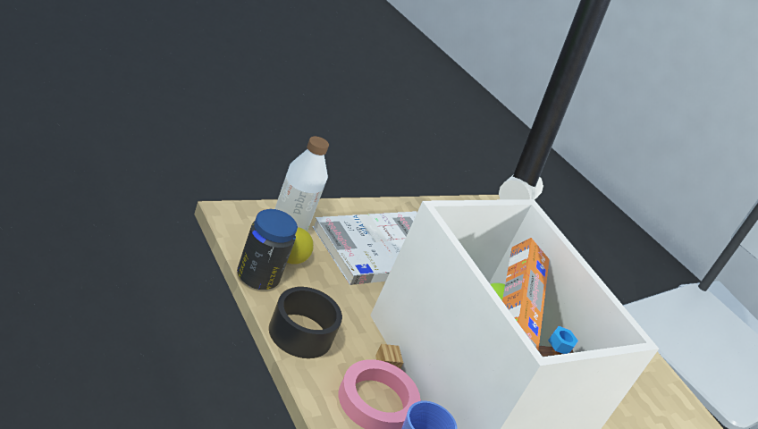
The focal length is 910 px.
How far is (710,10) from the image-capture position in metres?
3.495

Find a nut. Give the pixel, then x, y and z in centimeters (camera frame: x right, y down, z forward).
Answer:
(563,340), at (24.3, 16.7, 120.0)

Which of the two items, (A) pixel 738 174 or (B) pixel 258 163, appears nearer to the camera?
(B) pixel 258 163

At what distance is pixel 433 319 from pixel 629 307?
1410 millimetres

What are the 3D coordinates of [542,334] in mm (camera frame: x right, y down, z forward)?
(236, 174, 1319)

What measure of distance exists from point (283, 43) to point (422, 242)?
2.995 meters

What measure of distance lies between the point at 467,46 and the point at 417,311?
3397 mm

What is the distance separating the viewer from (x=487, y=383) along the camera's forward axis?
1129 millimetres

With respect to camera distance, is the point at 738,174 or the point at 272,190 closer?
the point at 272,190

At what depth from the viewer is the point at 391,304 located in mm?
1310

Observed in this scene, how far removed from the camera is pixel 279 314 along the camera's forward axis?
1.230 metres

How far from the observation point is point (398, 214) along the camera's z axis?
1.564 metres

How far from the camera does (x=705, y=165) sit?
3.592 metres

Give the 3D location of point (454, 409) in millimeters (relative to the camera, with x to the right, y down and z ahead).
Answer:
(98, 254, 1187)

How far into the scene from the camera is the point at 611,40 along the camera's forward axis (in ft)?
12.632

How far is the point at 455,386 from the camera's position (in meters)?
1.185

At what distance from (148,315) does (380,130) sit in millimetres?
1543

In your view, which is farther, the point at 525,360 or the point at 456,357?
the point at 456,357
